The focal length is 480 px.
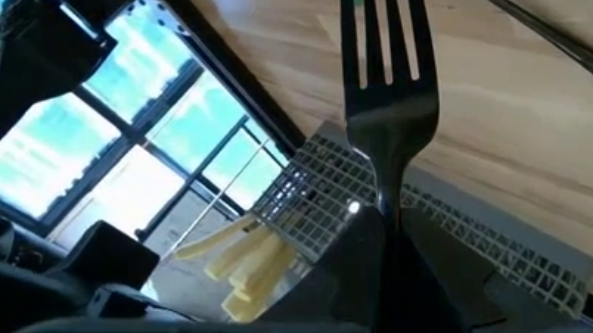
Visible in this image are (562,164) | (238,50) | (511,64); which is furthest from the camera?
(238,50)

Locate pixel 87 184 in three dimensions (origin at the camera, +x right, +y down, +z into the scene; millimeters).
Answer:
(-1284, 111, 3107)

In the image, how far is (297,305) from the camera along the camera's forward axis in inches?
2.48

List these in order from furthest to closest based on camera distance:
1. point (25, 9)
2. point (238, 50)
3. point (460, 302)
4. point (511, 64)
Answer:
point (238, 50)
point (25, 9)
point (511, 64)
point (460, 302)

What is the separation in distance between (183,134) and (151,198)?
46.5cm

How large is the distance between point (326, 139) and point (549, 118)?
0.949ft

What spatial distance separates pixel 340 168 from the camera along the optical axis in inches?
19.23

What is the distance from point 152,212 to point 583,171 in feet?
10.576

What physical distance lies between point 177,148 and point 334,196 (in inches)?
113.89

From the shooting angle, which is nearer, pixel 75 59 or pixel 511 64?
pixel 511 64

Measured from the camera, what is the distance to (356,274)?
71mm

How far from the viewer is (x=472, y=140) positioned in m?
0.333

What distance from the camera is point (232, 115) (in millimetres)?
3332

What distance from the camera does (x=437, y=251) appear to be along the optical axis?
3.08 inches

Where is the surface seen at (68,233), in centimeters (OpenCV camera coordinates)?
(-139.8, 41.2, 311.9)

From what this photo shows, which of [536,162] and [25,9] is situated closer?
[536,162]

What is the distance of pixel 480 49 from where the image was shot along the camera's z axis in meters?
0.240

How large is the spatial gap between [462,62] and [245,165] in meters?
3.179

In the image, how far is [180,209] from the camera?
3.286m

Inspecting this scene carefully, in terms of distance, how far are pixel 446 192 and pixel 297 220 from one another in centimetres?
14.8

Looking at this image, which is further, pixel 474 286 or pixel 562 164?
pixel 562 164

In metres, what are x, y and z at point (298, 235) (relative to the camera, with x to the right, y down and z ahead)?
(0.003, 0.066, 0.467)

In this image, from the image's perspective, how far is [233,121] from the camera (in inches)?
131.60
